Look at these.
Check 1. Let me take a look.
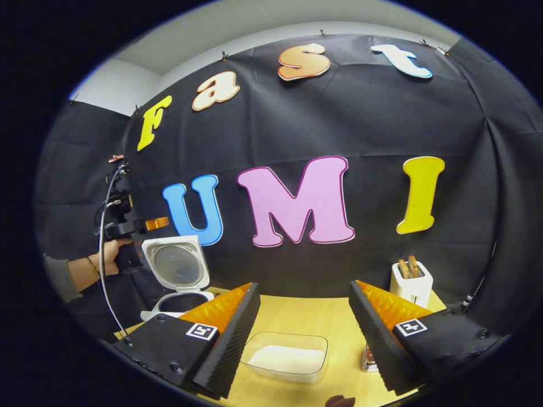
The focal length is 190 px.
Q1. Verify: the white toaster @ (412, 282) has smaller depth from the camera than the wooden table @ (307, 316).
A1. yep

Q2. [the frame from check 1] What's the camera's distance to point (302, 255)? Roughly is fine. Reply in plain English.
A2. The range from the camera to point (302, 255) is 62cm.

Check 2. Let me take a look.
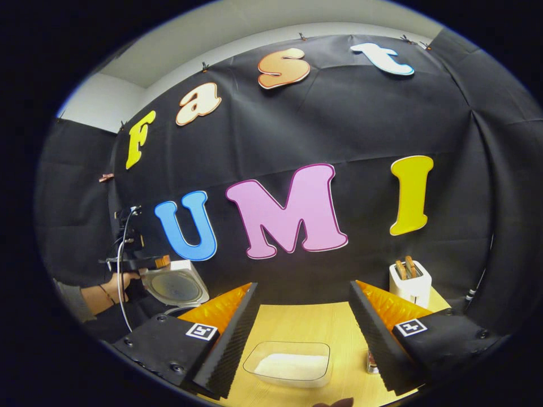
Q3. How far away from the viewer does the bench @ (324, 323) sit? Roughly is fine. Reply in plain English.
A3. From the viewpoint of this photo, the bench @ (324, 323) is 53cm away.

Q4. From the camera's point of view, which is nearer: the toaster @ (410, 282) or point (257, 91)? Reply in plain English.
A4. In the comparison between the toaster @ (410, 282) and point (257, 91), the closer to the camera is the toaster @ (410, 282).

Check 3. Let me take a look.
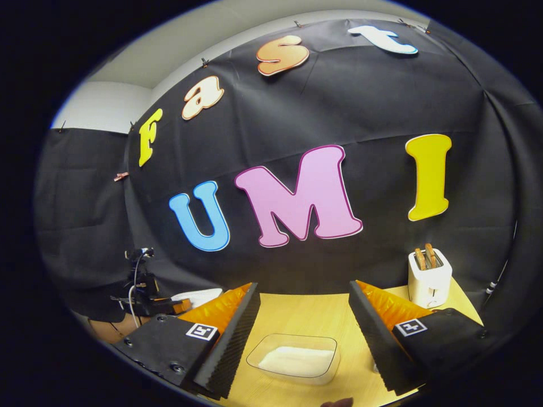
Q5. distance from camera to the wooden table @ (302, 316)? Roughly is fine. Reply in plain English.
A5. The wooden table @ (302, 316) sits 57cm from the camera.

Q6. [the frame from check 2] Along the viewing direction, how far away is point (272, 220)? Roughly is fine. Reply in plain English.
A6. The depth of point (272, 220) is 57cm.

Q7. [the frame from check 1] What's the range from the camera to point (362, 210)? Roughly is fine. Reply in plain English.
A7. The distance between the lens and point (362, 210) is 51cm.

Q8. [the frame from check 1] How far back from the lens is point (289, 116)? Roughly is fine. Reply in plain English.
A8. The distance between the lens and point (289, 116) is 53cm.

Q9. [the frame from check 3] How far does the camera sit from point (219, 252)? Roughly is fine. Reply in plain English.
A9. The z-distance from the camera to point (219, 252) is 73cm.

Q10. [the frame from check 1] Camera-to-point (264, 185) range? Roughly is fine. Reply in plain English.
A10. From the lens, point (264, 185) is about 57cm away.

